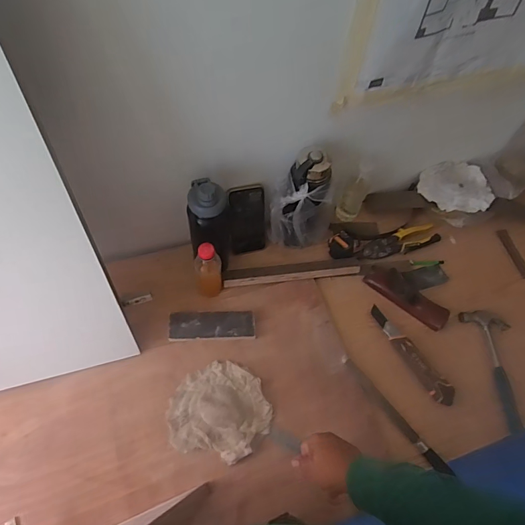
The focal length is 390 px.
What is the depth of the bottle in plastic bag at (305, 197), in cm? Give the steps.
Edge pixels: (305, 150), (303, 247)
Real size across the line of sight ≈ 20.8 cm
Size in pixels = √((305 − 303)² + (247 − 150)²) = 97 px
Distance = focal length × real size / size in pixels = 390 × 20.8 / 97 = 83.6 cm
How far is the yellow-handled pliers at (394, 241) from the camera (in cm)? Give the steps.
Edge pixels: (357, 254), (432, 228)
Real size across the line of sight ≈ 19.1 cm
Size in pixels = √((432 − 357)² + (254 − 228)²) = 79 px
Distance = focal length × real size / size in pixels = 390 × 19.1 / 79 = 94.3 cm
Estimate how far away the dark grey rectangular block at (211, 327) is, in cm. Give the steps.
Edge pixels: (168, 326), (255, 323)
Real size across the line of sight ≈ 17.9 cm
Size in pixels = √((255 − 168)² + (326 − 323)²) = 87 px
Distance = focal length × real size / size in pixels = 390 × 17.9 / 87 = 80.2 cm
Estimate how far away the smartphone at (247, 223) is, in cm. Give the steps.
Edge pixels: (246, 185), (250, 252)
Real size across the line of sight ≈ 14.8 cm
Size in pixels = √((250 − 246)² + (252 − 185)²) = 67 px
Distance = focal length × real size / size in pixels = 390 × 14.8 / 67 = 86.1 cm
